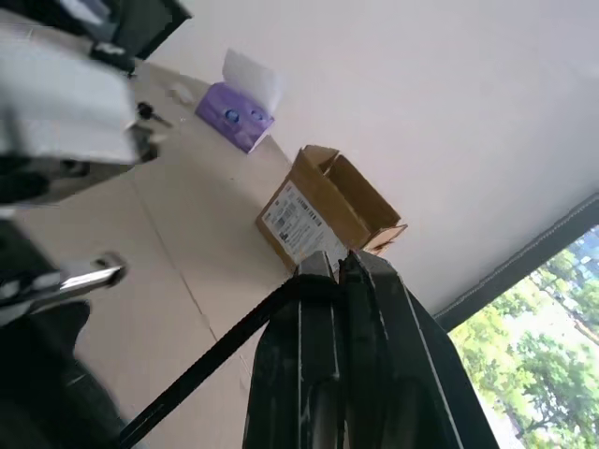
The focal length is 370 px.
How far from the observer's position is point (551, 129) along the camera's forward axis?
85.7 cm

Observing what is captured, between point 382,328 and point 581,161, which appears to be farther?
point 581,161

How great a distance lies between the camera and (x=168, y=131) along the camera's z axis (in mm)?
564

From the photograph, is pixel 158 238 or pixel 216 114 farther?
pixel 216 114

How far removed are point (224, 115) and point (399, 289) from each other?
1.974 feet

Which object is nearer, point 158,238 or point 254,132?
point 158,238

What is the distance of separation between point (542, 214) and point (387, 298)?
1015 millimetres

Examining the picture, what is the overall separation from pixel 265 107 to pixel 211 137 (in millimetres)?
108

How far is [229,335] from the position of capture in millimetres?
90

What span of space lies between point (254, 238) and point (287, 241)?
0.179 ft

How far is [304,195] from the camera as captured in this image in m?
0.458

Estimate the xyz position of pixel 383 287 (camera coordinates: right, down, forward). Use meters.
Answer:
(0.016, 0.012, 0.068)

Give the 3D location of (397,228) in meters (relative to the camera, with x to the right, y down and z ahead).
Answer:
(0.132, 0.008, 0.478)

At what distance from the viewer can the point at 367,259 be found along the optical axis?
8.0cm

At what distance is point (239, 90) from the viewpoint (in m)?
0.627

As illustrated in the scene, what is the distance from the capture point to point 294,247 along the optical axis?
475 millimetres

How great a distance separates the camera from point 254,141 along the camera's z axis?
0.644 metres
